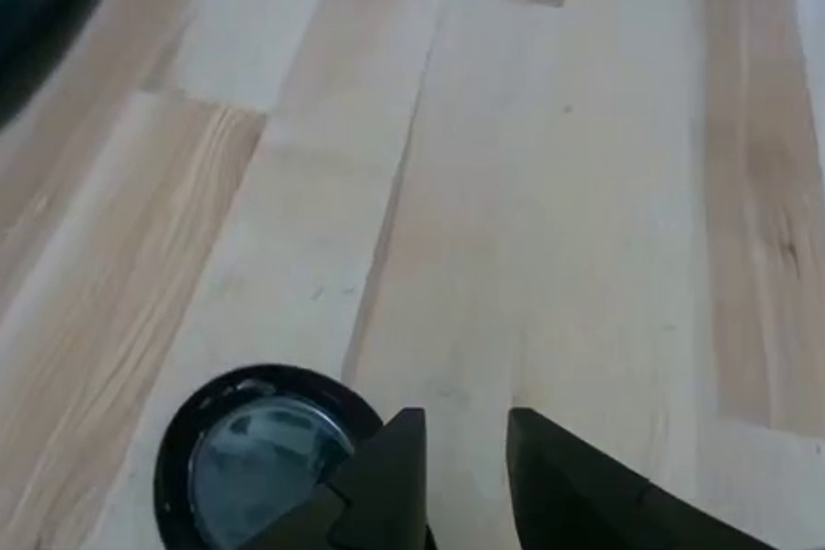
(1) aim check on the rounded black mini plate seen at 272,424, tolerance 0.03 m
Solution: No.
